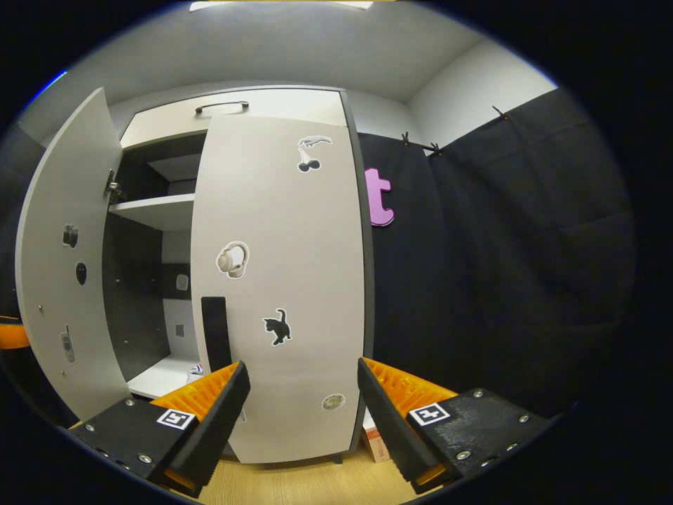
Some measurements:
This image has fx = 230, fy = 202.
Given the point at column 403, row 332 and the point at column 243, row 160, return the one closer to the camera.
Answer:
point at column 243, row 160
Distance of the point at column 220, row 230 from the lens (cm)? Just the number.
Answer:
27.8
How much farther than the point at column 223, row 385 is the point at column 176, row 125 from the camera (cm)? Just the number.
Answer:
22.8
